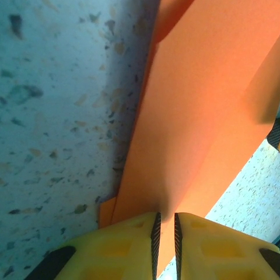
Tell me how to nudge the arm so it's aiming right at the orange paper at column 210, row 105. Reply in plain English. Roughly 0.6 in to the right and 1.9 in up.
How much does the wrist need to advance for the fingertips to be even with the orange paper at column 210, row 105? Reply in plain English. The orange paper at column 210, row 105 is 0.4 in ahead.
